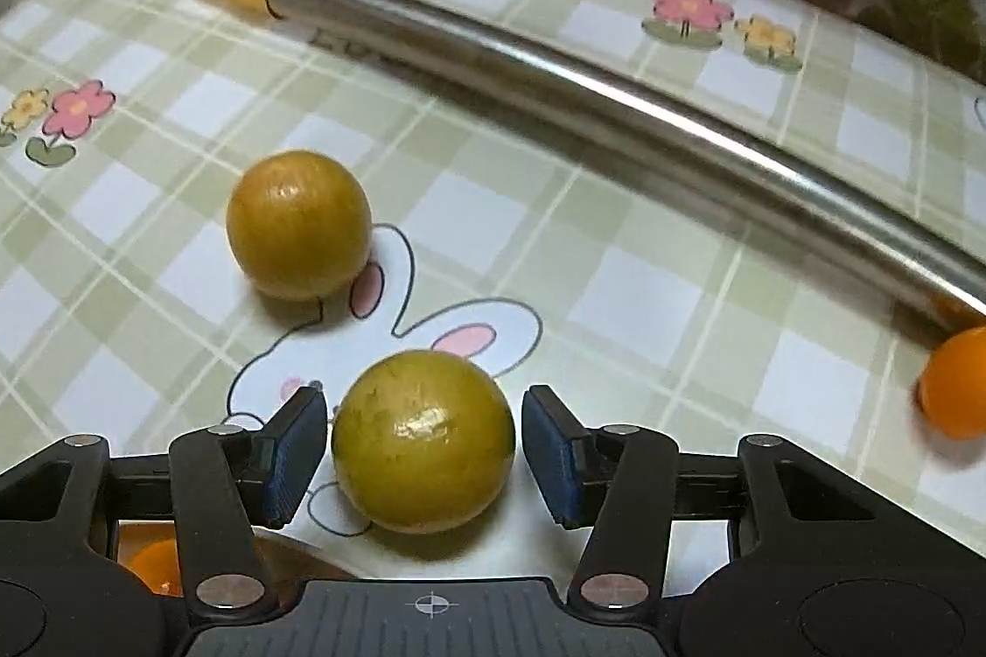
Question: What's the minimum gripper opening that fits around the round brown fruit at <296, 213>? Report lengths in millimeters.
Answer: Around 45 mm across.

Question: what is distance of the round brown fruit at <296, 213> to the camera
Report lengths in millimeters.
Answer: I'd say 193 mm.

Question: What is the distance between the small oval orange fruit at <971, 387> and the round brown fruit at <296, 213>, measured point to point? Report lengths in millimeters.
Answer: approx 215 mm

